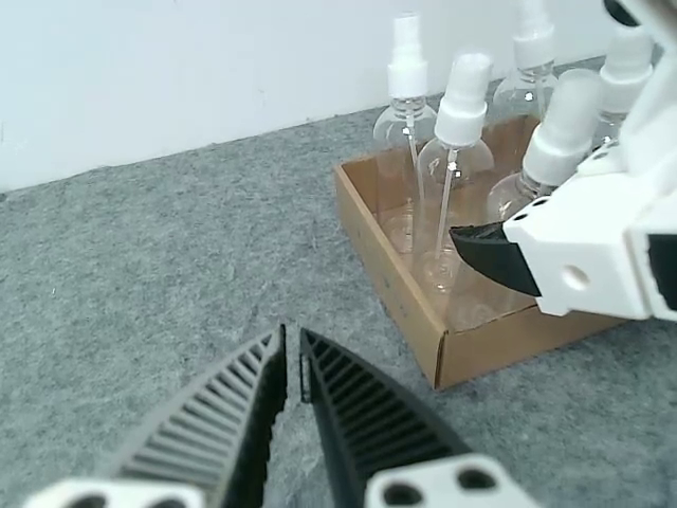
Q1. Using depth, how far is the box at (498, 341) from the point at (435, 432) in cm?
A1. 15.2 cm

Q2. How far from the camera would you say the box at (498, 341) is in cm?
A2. 22.6 cm

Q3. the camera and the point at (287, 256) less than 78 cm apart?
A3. Yes

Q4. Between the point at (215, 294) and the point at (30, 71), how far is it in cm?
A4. 26.5 cm

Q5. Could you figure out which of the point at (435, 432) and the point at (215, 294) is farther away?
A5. The point at (215, 294)

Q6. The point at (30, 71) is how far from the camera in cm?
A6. 39.1 cm

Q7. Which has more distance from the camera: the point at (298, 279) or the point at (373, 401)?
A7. The point at (298, 279)

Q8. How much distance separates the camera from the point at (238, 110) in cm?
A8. 44.7 cm

